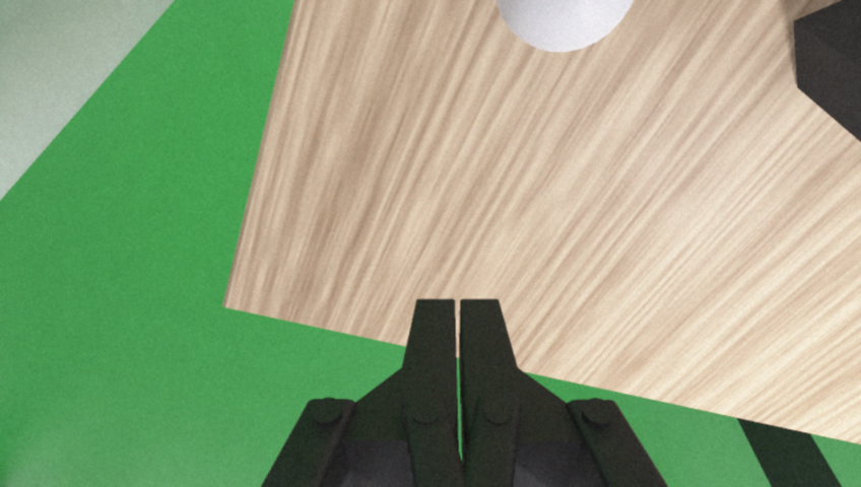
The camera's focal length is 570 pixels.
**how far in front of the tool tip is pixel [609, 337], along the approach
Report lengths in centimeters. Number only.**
13.6

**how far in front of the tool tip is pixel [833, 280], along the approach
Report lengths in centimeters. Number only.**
14.1

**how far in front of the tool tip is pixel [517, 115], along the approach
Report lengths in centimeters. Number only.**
12.8

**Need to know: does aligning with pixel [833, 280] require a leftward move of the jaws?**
No

